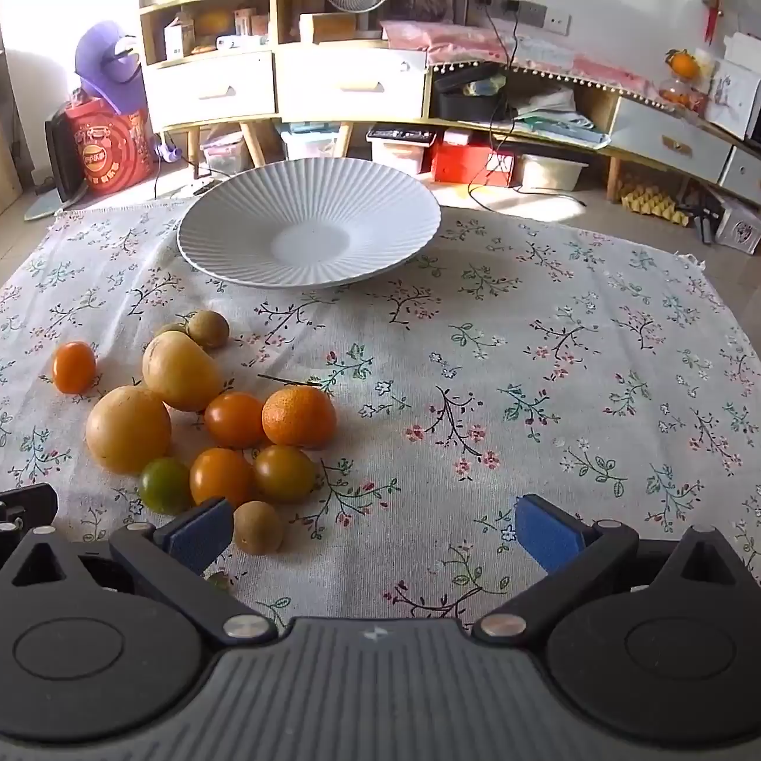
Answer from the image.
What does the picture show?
A black gripper with blue pads faces a cloth-covered surface holding a group of small round fruits and a large pale dish, with low cabinets behind.

For the tangerine at pixel [298, 417], is its width over 2 centimeters? Answer yes or no.
Yes

Let me know the depth of the floral cloth at pixel [553, 381].
Roughly 26.8 centimeters from the viewpoint.

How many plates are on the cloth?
Just one

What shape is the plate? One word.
Round

